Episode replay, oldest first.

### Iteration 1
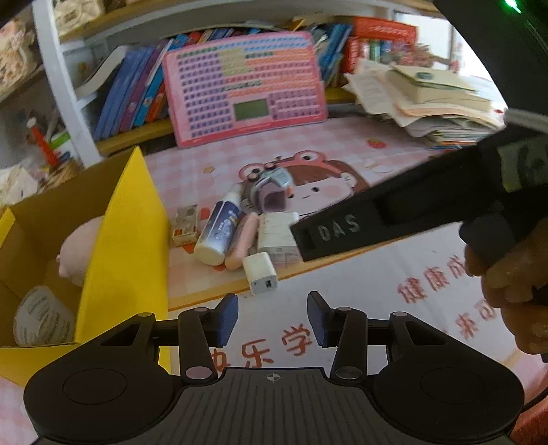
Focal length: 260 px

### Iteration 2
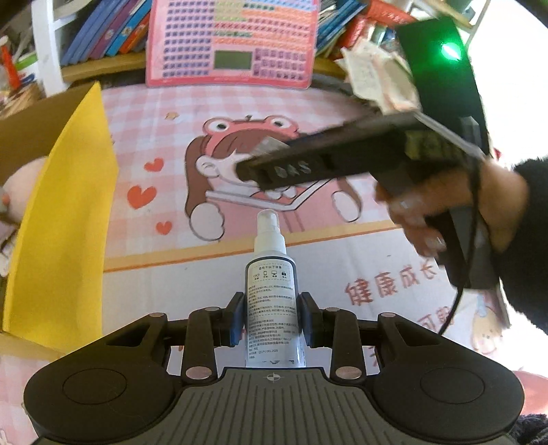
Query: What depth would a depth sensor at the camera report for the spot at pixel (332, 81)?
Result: 18.6 inches
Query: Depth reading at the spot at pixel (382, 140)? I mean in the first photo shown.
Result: 17.1 inches

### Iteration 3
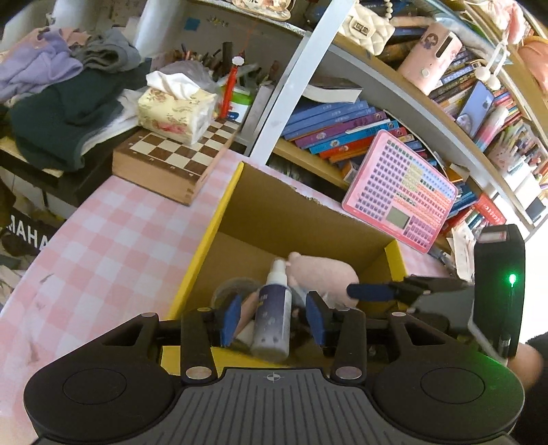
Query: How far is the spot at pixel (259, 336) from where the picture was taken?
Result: 7.9 inches
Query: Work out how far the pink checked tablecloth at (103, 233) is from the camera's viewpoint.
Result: 10.6 inches
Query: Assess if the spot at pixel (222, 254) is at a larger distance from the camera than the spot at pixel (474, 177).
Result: no
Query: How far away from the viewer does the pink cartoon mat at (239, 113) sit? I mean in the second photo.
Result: 14.0 inches
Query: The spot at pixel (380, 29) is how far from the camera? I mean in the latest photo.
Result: 13.4 inches
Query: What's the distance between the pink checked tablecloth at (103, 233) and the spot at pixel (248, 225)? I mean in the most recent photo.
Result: 7.6 inches
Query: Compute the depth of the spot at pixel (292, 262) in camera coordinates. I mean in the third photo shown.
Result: 12.2 inches
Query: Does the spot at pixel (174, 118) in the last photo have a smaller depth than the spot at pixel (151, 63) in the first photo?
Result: yes
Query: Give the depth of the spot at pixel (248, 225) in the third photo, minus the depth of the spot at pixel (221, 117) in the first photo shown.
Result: -4.4 inches
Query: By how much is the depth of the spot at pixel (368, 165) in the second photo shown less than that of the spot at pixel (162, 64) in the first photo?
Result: 10.5 inches
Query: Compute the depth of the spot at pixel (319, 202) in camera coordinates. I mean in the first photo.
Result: 12.6 inches
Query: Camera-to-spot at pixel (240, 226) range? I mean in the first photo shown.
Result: 10.9 inches
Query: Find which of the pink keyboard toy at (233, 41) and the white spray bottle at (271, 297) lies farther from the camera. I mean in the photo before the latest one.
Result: the pink keyboard toy
